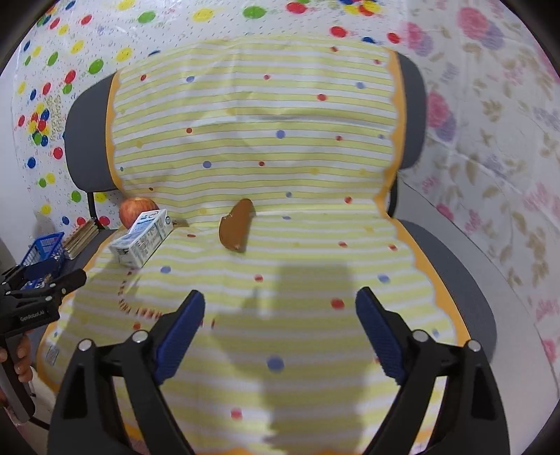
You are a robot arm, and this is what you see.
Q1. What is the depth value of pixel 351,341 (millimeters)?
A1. Close to 191 mm.

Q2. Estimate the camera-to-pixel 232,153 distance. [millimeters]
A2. Depth: 340 mm.

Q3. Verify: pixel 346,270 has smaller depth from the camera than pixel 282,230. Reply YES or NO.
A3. YES

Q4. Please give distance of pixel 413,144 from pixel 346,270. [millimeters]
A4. It comes to 277 mm.

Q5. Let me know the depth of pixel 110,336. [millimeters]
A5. Pixel 110,336 sits about 173 mm away.

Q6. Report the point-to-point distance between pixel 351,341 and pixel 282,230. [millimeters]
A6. approx 209 mm

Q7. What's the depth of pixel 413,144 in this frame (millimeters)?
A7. Depth: 324 mm.

